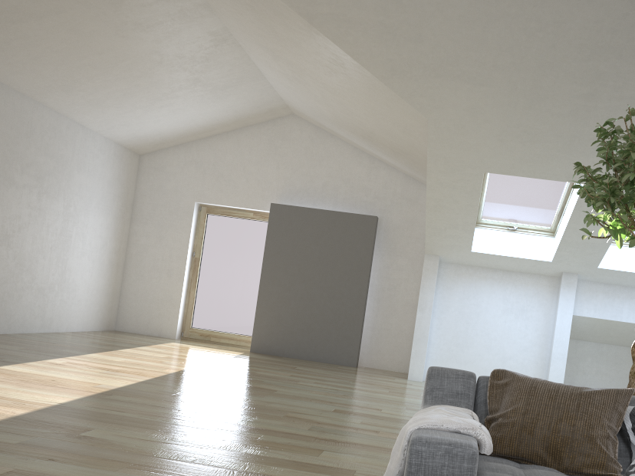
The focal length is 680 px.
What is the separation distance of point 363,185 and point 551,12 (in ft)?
17.9

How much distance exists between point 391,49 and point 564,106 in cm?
163

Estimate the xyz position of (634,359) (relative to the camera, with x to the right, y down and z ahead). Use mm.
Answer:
(1460, 553, 2972)

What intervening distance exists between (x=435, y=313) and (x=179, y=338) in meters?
4.17

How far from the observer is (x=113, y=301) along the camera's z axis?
35.5 feet

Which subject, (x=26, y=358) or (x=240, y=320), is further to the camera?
(x=240, y=320)

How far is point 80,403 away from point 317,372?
4.14 metres

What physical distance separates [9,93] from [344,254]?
460 centimetres

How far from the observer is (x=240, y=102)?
9902 millimetres

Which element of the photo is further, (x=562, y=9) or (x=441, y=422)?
(x=562, y=9)

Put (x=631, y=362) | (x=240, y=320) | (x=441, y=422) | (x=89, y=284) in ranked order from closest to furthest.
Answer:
(x=441, y=422) → (x=631, y=362) → (x=89, y=284) → (x=240, y=320)

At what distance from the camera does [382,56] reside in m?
6.02

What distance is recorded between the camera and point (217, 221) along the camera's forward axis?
11.1 meters

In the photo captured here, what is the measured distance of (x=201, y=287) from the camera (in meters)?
11.0

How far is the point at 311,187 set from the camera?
1060 centimetres

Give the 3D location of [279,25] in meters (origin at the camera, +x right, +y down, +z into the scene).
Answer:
(-0.33, -1.92, 6.48)

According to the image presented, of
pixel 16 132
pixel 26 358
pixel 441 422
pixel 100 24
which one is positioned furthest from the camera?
pixel 16 132

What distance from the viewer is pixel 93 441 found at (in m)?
3.63

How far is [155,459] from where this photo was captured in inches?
134

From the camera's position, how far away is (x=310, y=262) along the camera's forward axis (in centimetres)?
1014

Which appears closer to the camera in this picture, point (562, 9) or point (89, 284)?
point (562, 9)

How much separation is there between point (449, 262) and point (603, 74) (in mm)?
4041

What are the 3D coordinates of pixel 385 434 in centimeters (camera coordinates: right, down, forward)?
(48, 141, 477)
